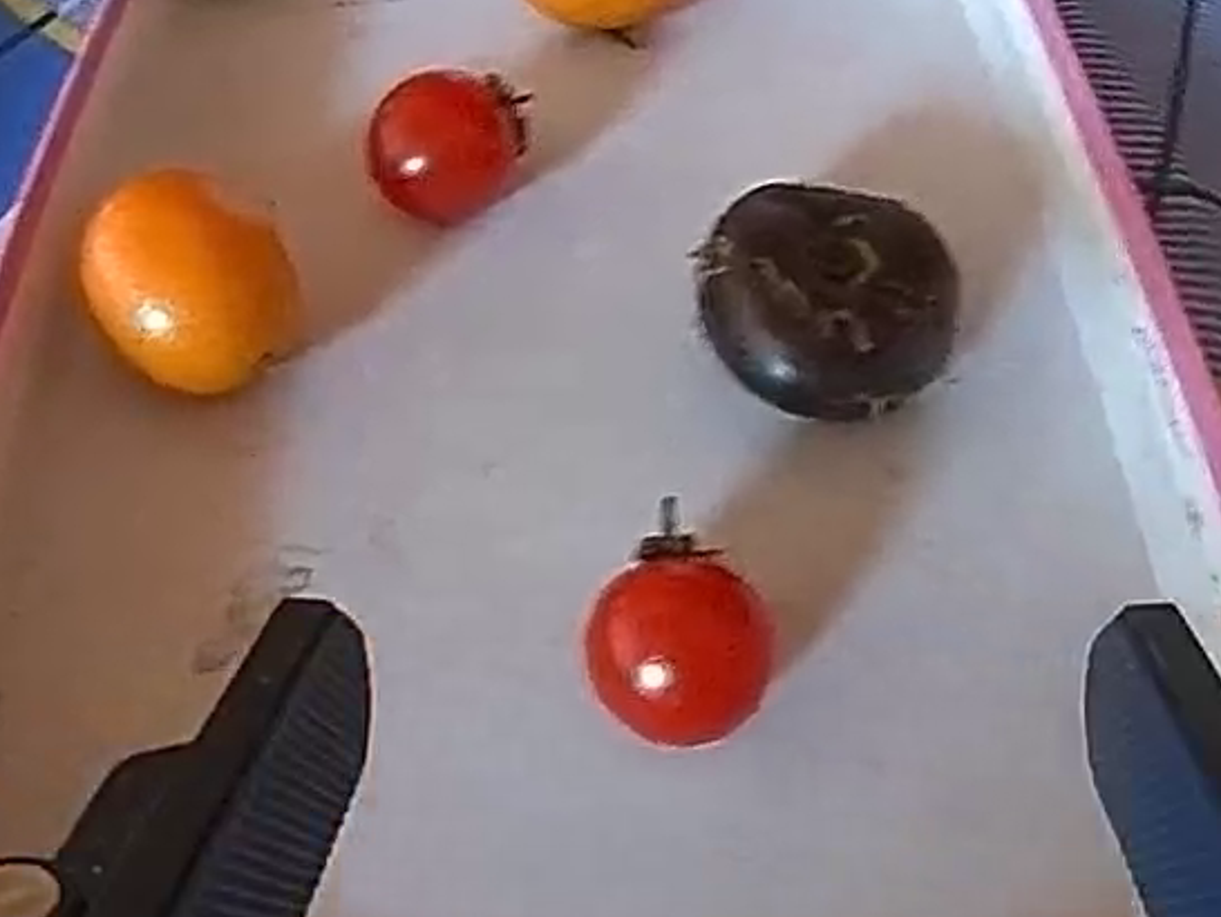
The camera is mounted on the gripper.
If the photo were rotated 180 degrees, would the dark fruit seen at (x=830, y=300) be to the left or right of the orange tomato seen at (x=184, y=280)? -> left
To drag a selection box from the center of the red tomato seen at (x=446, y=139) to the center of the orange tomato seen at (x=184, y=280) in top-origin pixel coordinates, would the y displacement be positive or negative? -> positive
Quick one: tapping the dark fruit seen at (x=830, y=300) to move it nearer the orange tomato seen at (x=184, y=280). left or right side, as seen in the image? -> right
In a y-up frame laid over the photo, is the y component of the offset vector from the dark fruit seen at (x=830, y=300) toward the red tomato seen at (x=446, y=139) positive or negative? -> positive
